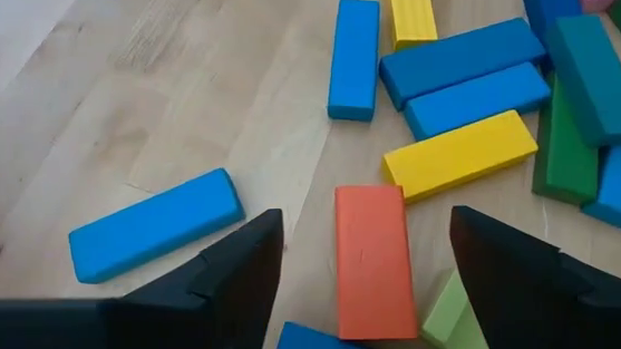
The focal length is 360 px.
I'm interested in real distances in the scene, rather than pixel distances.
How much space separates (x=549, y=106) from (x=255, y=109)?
0.158m

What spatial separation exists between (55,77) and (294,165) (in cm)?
15.3

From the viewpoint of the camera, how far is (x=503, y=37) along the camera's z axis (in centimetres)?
19.7

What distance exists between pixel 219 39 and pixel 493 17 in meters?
0.173

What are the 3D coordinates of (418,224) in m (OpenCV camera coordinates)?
(0.053, 0.025, 0.175)

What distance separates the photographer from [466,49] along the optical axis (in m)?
0.195

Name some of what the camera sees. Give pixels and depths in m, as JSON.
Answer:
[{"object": "flat orange-red bar", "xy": [371, 258], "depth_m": 0.142}]

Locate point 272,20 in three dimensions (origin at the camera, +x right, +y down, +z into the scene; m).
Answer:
(-0.024, -0.097, 0.227)

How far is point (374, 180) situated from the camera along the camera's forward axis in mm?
185

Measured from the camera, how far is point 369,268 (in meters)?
0.140

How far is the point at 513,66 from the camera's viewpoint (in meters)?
0.191

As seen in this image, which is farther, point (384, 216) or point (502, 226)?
point (384, 216)

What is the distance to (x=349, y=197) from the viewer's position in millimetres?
151

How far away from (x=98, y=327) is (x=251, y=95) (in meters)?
0.181

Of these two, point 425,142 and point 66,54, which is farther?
point 66,54

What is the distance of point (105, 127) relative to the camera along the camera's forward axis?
0.666 ft

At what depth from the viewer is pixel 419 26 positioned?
0.666 ft

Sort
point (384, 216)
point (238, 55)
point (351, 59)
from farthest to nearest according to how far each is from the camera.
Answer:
1. point (238, 55)
2. point (351, 59)
3. point (384, 216)
